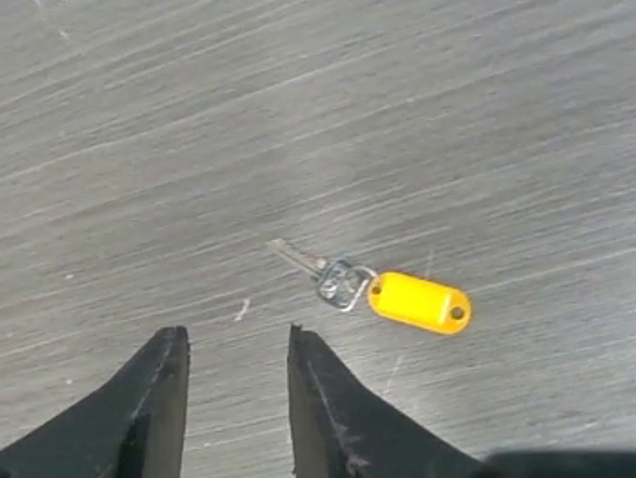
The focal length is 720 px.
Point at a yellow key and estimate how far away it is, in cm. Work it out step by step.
Position in the image: (411, 300)
Endpoints: (370, 289), (469, 316)
Size in pixels = sqrt((469 - 370)^2 + (316 - 289)^2) = 103 px
True size: about 4.8 cm
Depth = focal length * true size / size in pixels = 720 * 4.8 / 103 = 33.6 cm
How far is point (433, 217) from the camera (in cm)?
34.4
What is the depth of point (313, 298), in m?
0.357
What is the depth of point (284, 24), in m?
0.372
